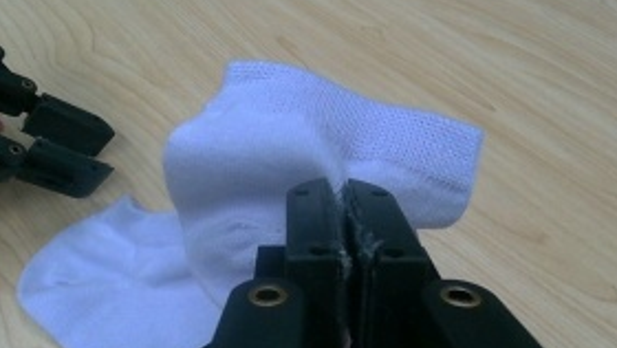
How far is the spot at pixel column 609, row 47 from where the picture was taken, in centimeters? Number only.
35.7
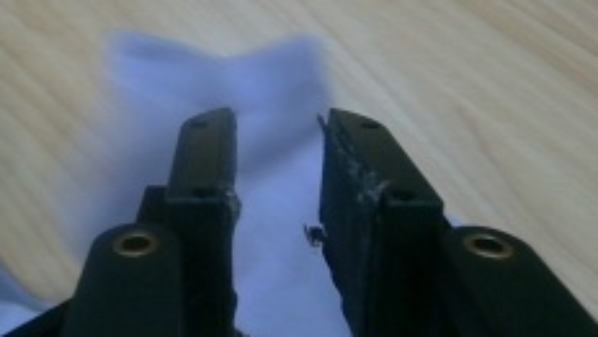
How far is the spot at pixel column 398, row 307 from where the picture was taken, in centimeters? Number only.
8.0
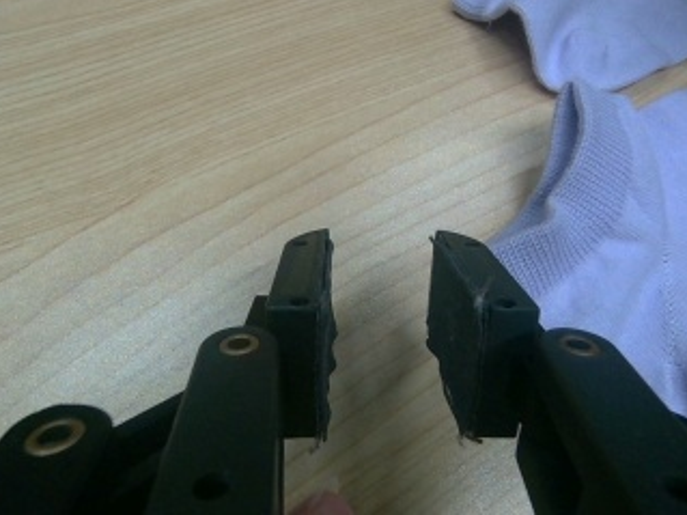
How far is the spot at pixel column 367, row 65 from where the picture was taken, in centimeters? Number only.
15.2
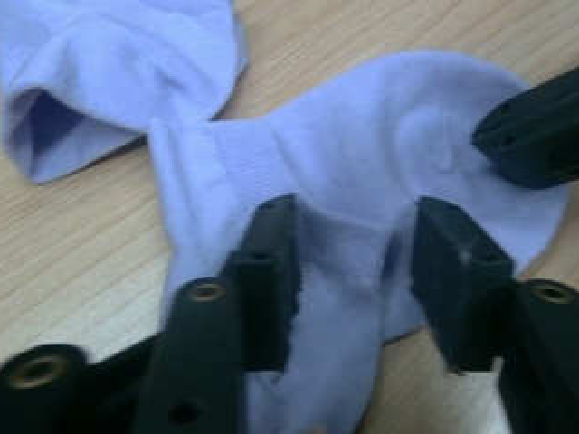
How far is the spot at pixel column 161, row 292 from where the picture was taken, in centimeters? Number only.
11.4
